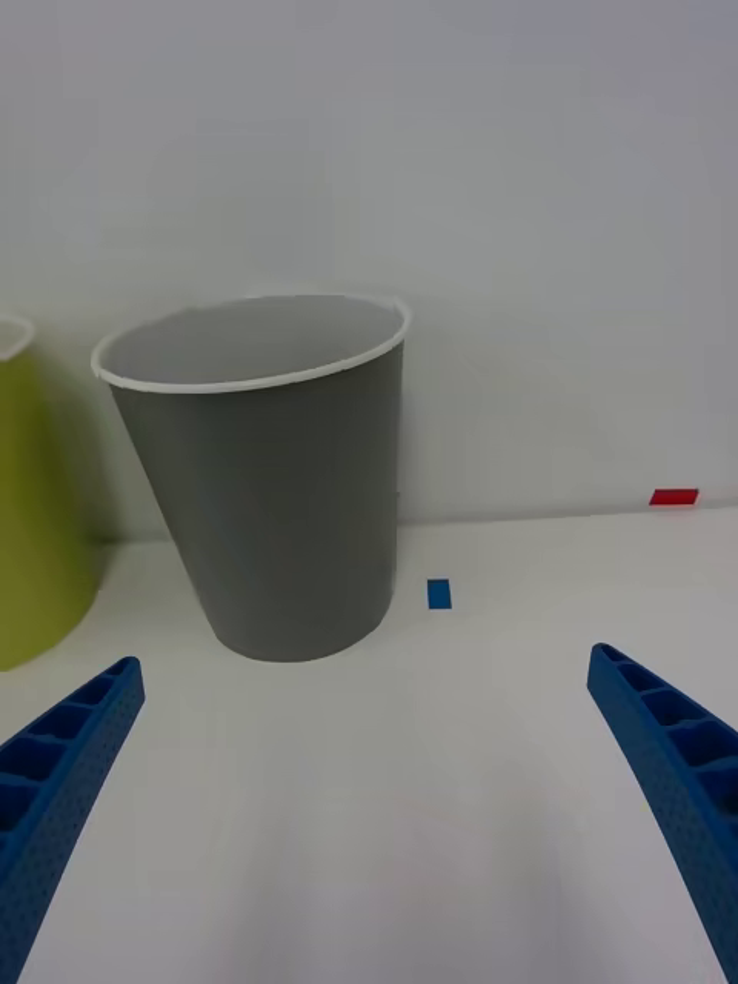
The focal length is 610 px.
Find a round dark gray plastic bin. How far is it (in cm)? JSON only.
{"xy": [275, 458], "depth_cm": 33.9}
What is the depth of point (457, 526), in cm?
57.9
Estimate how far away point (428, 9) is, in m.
0.375
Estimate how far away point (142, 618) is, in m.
0.499
